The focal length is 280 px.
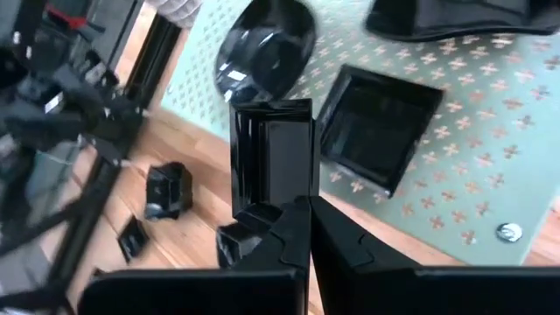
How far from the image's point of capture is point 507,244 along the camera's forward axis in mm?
135

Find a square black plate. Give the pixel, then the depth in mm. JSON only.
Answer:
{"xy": [272, 153], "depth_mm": 130}

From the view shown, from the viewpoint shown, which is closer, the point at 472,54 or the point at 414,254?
the point at 472,54

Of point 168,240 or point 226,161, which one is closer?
point 226,161

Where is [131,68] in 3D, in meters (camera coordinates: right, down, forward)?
(-0.325, -0.191, 0.601)

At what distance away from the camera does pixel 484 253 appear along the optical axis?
139 mm

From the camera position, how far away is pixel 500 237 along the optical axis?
137 mm

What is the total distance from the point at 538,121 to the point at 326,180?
0.373ft

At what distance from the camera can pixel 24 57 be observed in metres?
0.319

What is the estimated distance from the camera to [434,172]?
0.157m

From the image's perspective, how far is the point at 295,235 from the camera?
2.82 inches

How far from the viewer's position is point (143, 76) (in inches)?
21.95

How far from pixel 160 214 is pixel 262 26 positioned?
13.13 inches

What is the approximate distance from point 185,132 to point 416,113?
0.406 meters

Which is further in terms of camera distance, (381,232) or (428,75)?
(381,232)

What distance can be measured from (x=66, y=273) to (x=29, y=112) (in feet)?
1.346

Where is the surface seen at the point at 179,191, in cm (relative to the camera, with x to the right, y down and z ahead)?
(-15.7, 5.0, 42.7)

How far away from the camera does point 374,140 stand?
163 mm
